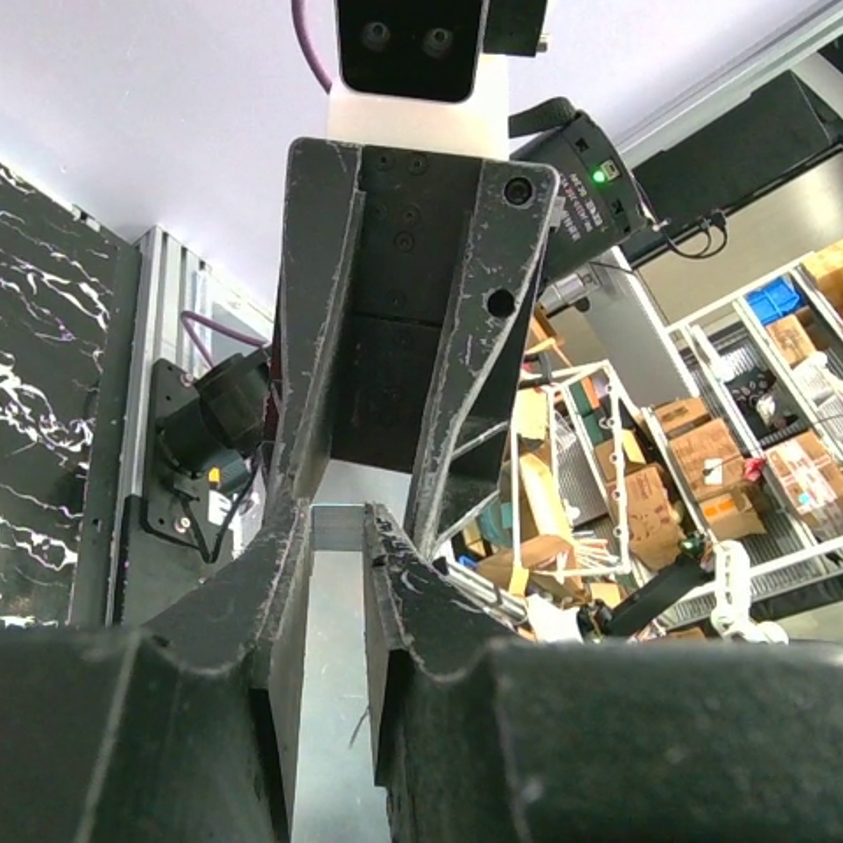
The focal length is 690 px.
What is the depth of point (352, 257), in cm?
19.6
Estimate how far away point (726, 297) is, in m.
3.87
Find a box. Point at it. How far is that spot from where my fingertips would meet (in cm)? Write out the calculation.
Where the fingertips would meet: at (332, 516), depth ~ 14.9 cm
Box: at (792, 343), depth ~ 364.8 cm
Forward = object depth - fingertip depth = 364.8 - 14.9 = 349.9 cm
Right of the fingertips ~ 243.1 cm
Down from the fingertips ~ -47.4 cm
Distance = sqrt(forward**2 + right**2 + down**2) = sqrt(349.9**2 + 243.1**2 + (-47.4)**2) = 428.7 cm
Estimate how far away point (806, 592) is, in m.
3.44
